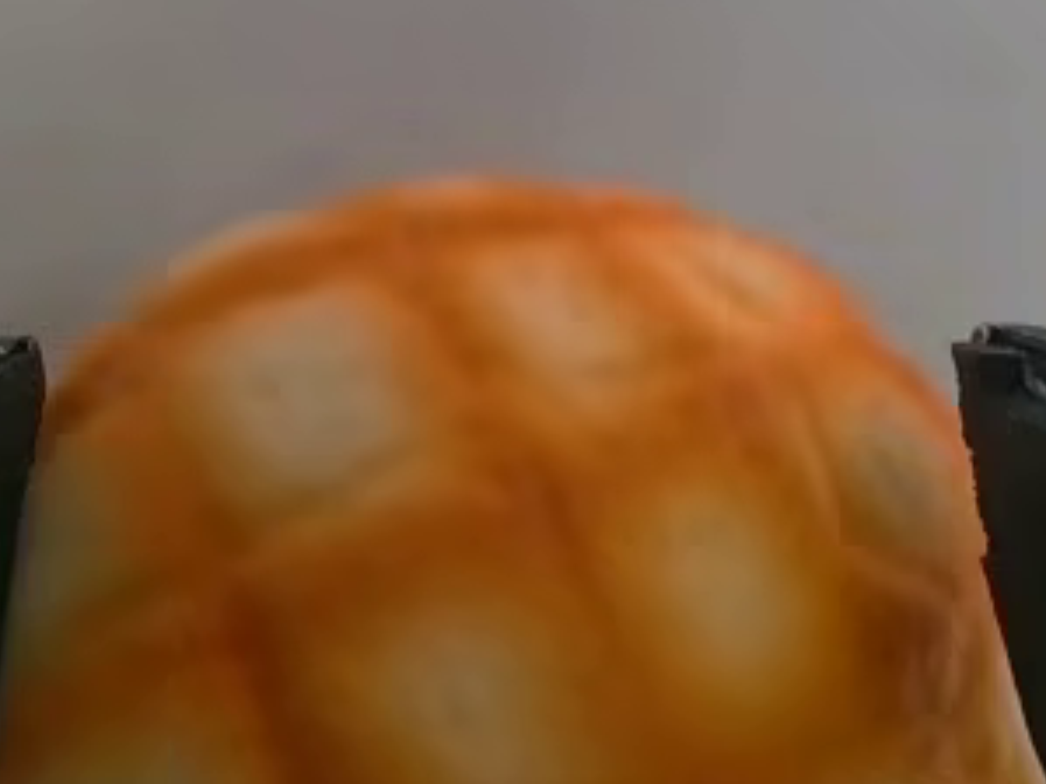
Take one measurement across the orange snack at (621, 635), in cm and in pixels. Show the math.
Real size ≈ 6.4 cm
Edges: (12, 635), (1002, 635)
Size in pixels = 1002 - 12 = 990 px
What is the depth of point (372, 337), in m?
0.091
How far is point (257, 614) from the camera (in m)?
0.080
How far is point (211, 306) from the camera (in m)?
0.096
